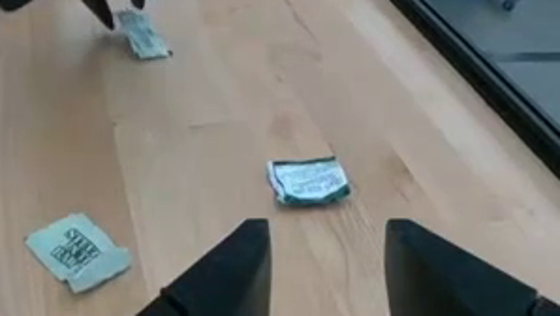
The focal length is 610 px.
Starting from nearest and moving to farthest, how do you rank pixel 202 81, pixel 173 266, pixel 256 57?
pixel 173 266
pixel 202 81
pixel 256 57

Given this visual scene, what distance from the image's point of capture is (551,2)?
110.35 inches

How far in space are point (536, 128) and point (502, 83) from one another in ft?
0.180

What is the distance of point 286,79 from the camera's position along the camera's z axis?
470mm

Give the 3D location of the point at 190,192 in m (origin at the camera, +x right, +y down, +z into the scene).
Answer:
(-0.053, 0.020, 0.357)

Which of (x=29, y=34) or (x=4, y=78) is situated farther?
(x=29, y=34)

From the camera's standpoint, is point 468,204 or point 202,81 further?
point 202,81

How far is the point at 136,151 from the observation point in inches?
14.74

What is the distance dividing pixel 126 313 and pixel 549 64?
235.1cm

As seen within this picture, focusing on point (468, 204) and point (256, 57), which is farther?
point (256, 57)

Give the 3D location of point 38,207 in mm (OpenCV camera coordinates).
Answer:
(-131, 27, 326)

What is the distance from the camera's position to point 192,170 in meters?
0.371

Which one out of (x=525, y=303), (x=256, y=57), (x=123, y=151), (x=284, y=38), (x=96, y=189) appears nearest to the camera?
(x=525, y=303)

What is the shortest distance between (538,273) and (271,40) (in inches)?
10.83

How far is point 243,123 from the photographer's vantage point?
0.417 meters

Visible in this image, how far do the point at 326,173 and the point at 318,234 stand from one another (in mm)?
47

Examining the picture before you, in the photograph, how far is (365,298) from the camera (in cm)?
32.2

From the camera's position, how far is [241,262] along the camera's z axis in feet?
0.279

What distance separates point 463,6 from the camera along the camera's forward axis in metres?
2.599

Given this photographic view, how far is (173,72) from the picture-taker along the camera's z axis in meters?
0.447

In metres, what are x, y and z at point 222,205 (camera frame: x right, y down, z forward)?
(-0.034, 0.028, 0.354)

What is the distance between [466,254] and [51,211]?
0.279m

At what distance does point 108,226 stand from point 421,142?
0.758 ft
